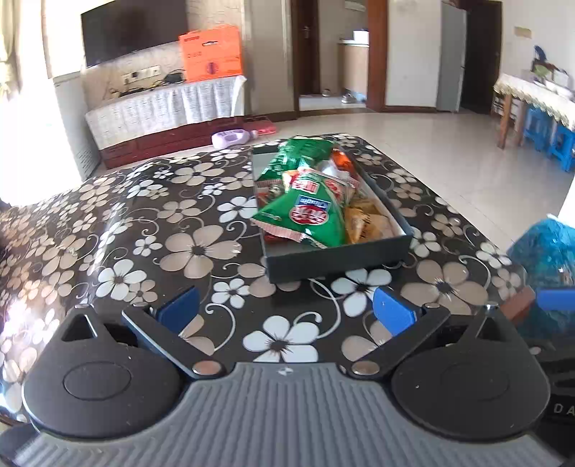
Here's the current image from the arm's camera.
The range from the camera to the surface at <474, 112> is 3.01 metres.
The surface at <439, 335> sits 0.07 metres from the camera.
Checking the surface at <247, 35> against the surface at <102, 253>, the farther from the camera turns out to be the surface at <247, 35>.
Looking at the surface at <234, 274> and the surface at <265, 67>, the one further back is the surface at <265, 67>.
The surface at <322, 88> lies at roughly 3.38 metres from the camera.
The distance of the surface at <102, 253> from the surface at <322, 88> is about 3.70 metres.
